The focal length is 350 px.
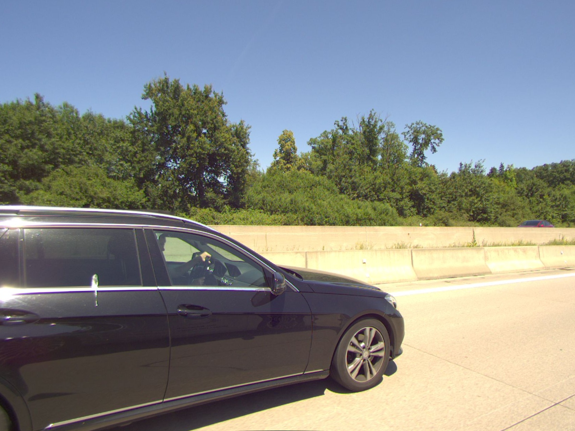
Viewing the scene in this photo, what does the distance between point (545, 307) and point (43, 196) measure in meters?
35.6

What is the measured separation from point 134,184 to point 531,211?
207 ft

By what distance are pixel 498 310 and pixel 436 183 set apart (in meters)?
51.7

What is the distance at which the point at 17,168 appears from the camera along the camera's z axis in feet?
136

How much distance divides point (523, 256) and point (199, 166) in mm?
29770

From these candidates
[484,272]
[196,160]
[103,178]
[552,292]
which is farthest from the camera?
[196,160]

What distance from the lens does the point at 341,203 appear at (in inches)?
1537

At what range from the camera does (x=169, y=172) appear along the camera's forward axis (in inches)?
1510

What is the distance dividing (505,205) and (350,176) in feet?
105

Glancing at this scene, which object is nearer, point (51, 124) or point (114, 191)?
point (114, 191)

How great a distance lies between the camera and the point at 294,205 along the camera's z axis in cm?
3678

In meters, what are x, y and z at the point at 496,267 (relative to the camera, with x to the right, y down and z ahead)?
(6.79, 1.63, 11.60)

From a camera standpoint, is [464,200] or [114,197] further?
[464,200]

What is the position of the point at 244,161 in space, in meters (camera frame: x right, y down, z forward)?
(-5.49, -6.59, 44.77)

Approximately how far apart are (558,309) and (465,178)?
60009mm

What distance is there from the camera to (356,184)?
50.5 meters

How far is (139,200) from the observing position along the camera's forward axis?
1421 inches

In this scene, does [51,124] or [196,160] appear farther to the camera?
[51,124]

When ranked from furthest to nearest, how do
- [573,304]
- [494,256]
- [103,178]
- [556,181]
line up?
[556,181] → [103,178] → [494,256] → [573,304]

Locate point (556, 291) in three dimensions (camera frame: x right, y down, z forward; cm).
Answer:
(592, 160, 787)

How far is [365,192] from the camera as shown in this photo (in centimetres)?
4778

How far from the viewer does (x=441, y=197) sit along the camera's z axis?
175 feet

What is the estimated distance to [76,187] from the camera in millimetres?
30888
